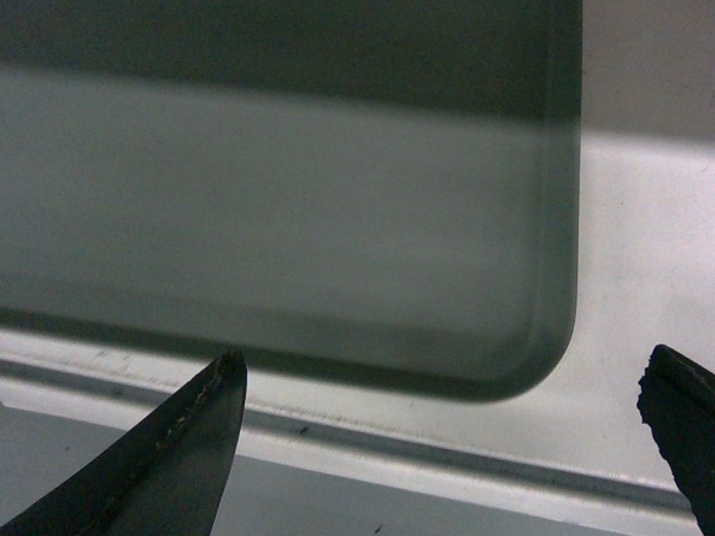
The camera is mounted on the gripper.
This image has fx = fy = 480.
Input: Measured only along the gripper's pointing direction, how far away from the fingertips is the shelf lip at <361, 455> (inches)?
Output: The shelf lip at <361, 455> is 1.1 inches ahead.
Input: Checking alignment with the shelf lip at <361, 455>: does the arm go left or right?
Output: Pretty sure it's left.
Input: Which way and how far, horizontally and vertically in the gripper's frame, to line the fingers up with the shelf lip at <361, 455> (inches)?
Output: Move the gripper 0.8 inches left and 2.7 inches down.
